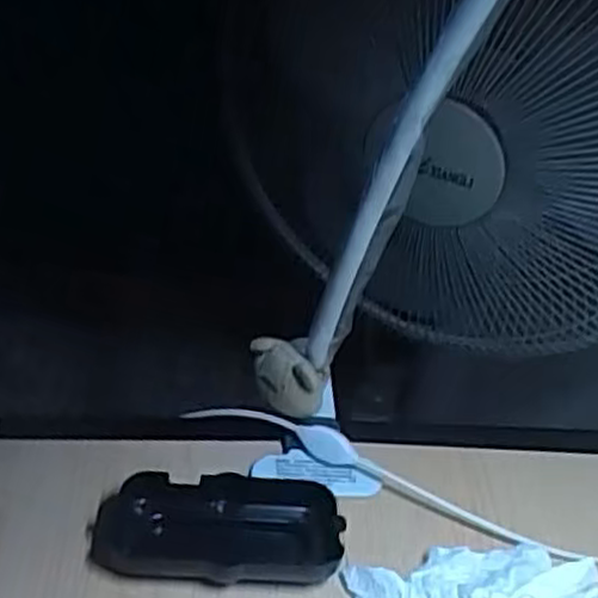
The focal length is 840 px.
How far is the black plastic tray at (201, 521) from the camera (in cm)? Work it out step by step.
Endpoints: (91, 526), (343, 532)
True size ≈ 12.7 cm
Apparent size = sqrt((343 - 91)^2 + (532 - 526)^2) = 252 px
Depth = focal length * true size / apparent size = 840 * 12.7 / 252 = 42.3 cm
